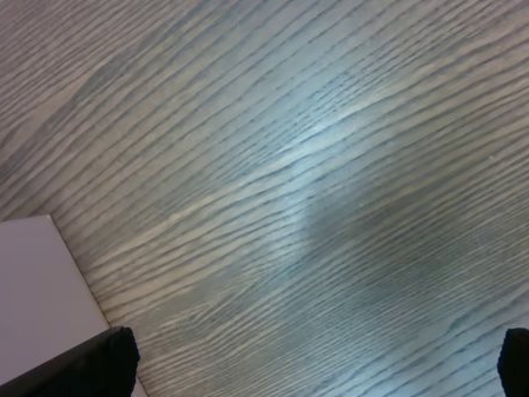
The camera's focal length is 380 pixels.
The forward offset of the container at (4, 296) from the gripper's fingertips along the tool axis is 0.116m.
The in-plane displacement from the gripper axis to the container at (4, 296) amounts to 0.189m to the left and 0.073m down.
